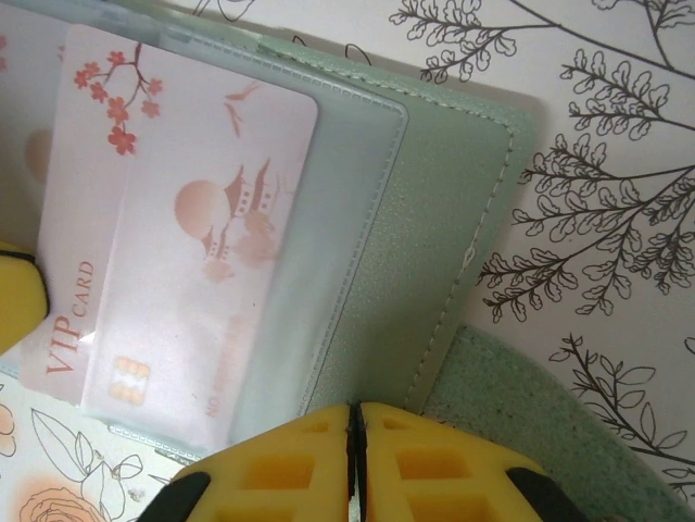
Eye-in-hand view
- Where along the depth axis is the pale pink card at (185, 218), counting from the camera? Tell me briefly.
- 9.5 cm.
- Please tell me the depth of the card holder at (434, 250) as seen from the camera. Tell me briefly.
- Around 8.6 cm.
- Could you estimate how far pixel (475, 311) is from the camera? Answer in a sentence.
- The camera is 8.8 cm from pixel (475, 311).
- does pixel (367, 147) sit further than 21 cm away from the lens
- no
